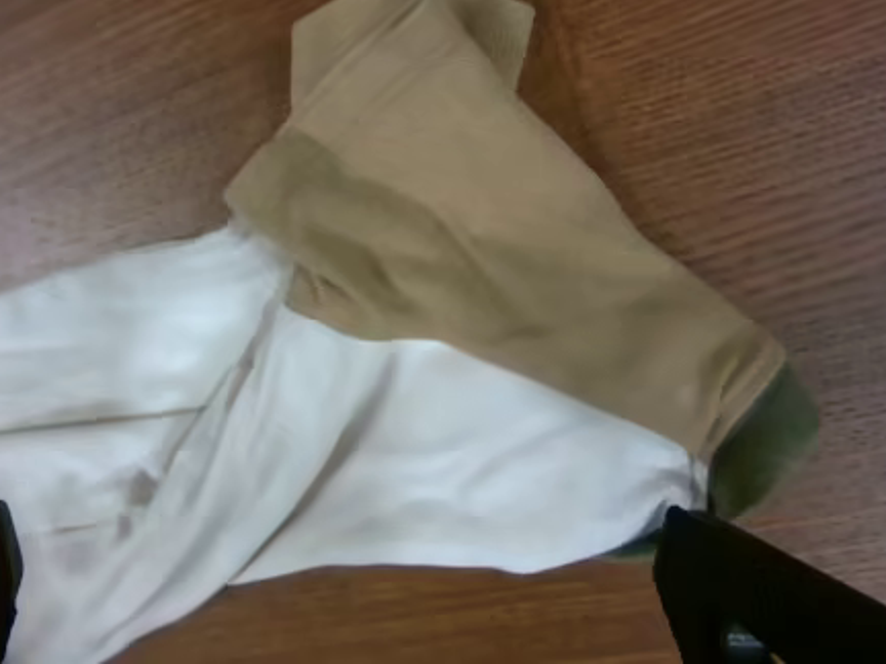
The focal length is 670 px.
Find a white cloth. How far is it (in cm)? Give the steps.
Position in the image: (216, 445)
Opposite edges: (151, 247), (221, 584)
Size in the image = sqrt((221 - 151)^2 + (584 - 247)^2) = 344 px
Real size: about 11.0 cm
Depth = focal length * real size / size in the image = 670 * 11.0 / 344 = 21.4 cm
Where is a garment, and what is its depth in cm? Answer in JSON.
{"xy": [314, 388], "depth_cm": 20.0}
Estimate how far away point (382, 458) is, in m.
0.202
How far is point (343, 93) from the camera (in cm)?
18.7
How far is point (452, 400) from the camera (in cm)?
19.4
